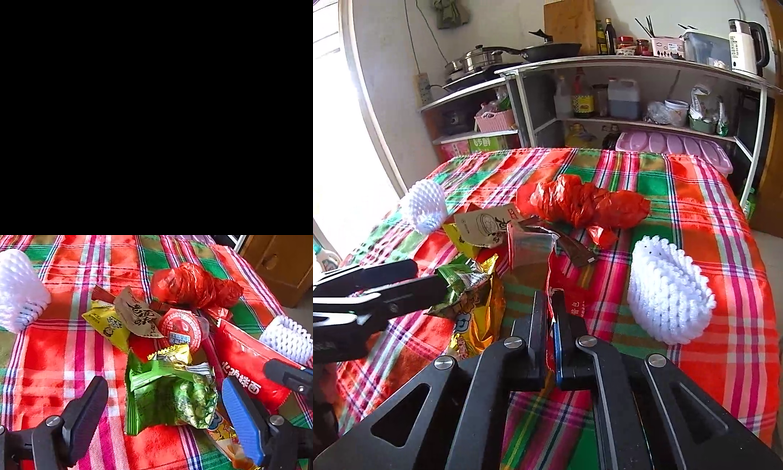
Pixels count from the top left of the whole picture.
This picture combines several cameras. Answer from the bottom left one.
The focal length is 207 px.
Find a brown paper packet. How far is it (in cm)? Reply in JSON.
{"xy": [137, 316], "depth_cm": 20.1}
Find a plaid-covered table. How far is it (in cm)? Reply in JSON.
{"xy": [1, 375], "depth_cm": 12.4}
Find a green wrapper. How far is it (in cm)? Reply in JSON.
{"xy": [169, 392], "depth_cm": 13.5}
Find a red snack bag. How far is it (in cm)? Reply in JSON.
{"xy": [246, 368], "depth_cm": 18.2}
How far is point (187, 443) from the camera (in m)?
0.139
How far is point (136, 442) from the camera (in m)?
0.131
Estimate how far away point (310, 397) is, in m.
0.115
